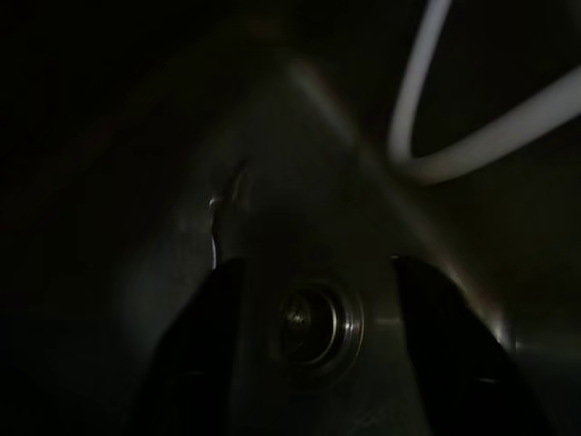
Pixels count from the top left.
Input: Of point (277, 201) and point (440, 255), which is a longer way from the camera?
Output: Point (440, 255)
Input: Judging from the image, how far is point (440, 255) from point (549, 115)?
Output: 302 millimeters
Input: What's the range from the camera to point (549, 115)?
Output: 108 millimeters
